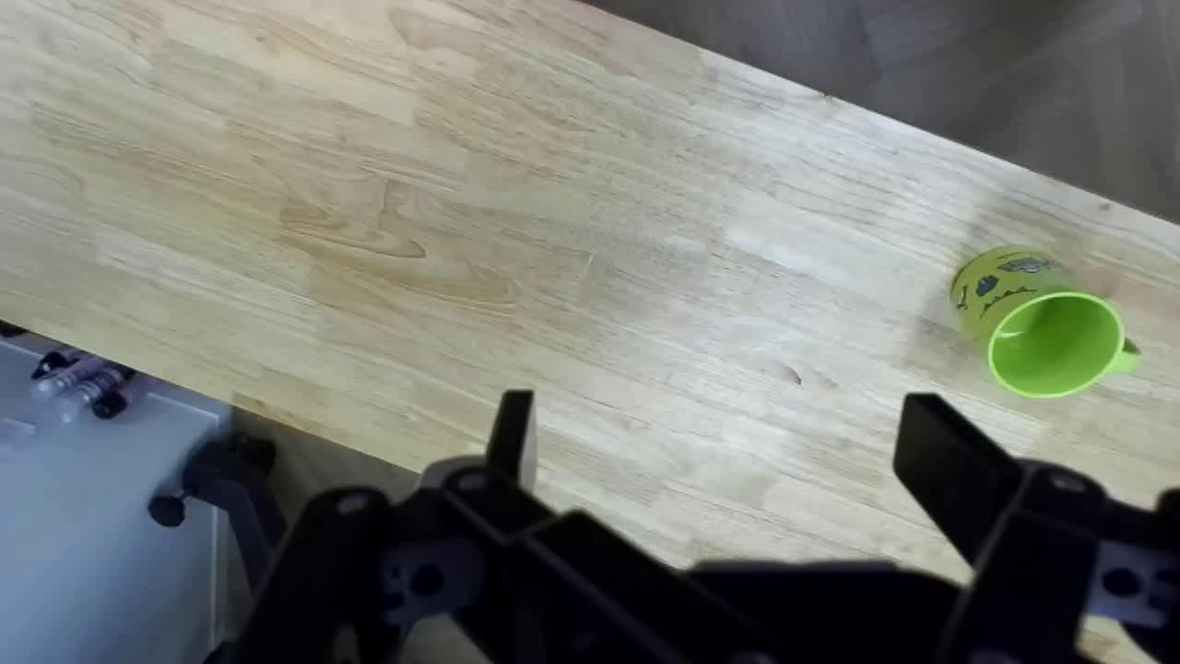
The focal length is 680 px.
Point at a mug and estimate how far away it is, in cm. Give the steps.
Location: (1043, 328)
Edges: (990, 250), (1085, 387)
Size in pixels = √((1085 − 990)² + (387 − 250)²) = 167 px
Actual size ≈ 12.3 cm
Depth = focal length × actual size / size in pixels = 680 × 12.3 / 167 = 50.1 cm
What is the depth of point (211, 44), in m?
0.58
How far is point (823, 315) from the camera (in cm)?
60.0
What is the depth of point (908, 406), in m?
0.15
